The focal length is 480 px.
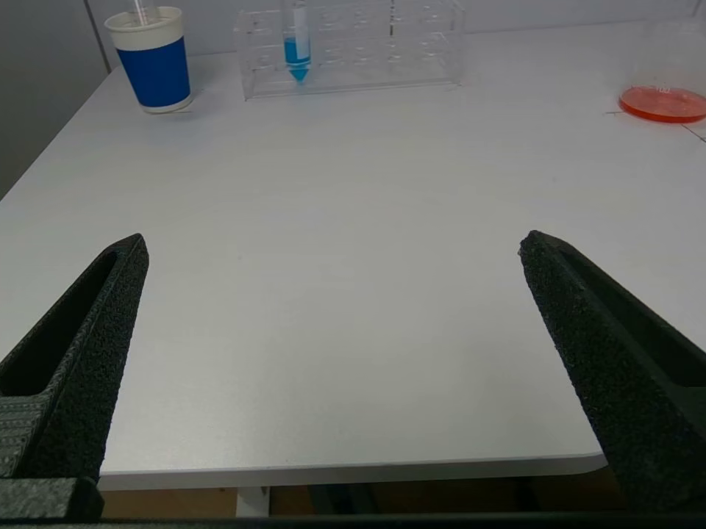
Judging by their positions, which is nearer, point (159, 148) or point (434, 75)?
point (159, 148)

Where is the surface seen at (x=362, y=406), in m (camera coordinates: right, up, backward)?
(0.004, -0.070, -0.235)

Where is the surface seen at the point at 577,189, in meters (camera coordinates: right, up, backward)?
(0.165, 0.055, -0.369)

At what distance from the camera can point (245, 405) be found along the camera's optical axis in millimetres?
235

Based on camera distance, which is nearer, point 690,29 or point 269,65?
point 690,29

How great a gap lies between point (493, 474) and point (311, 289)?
0.140 meters

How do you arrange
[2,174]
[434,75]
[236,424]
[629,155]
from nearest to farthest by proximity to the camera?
[236,424], [629,155], [434,75], [2,174]

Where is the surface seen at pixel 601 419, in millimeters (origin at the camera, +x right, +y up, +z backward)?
(46, -29, -94)

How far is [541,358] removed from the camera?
257mm

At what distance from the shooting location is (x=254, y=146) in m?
0.433

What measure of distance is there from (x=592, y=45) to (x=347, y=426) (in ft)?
1.937

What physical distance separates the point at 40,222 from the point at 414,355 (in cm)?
30.9

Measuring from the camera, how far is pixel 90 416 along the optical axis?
8.0cm

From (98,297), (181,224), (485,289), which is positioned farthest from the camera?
(181,224)

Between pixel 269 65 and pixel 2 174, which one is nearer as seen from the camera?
pixel 269 65

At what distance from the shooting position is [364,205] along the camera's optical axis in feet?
1.182

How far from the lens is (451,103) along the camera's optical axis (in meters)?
0.490

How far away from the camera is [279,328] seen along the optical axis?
0.272m

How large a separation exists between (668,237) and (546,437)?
0.598 ft

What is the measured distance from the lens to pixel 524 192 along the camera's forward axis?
36.9 centimetres

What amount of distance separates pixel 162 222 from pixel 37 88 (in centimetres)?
57.5

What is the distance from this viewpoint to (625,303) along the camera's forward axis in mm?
97

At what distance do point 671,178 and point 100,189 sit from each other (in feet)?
1.492
